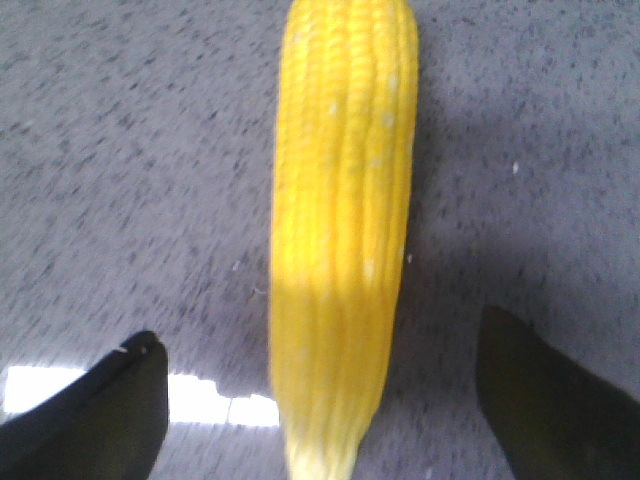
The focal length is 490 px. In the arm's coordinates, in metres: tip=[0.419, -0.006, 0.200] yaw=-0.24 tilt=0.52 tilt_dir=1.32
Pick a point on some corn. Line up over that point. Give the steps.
Corn: at (345, 129)
Spot straight below the gripper: (328, 348)
Offset right in the image ≈ 0.007 m
Offset up in the image ≈ 0.071 m
Image right, in the arm's axes = (cos(yaw), sin(yaw)) = (cos(-0.24), sin(-0.24)) = (0.971, -0.238)
Image up, in the arm's axes = (-sin(yaw), cos(yaw)) = (0.238, 0.971)
Move = offset right × image right + offset up × image up = 0.007 × (0.971, -0.238) + 0.071 × (0.238, 0.971) = (0.024, 0.067) m
Goal = tip + move = (0.419, -0.006) + (0.024, 0.067) = (0.443, 0.061) m
Length of the move = √(0.024² + 0.067²) = 0.071 m
Lined up already (within 0.02 m)? 0.071 ≥ 0.02, so no
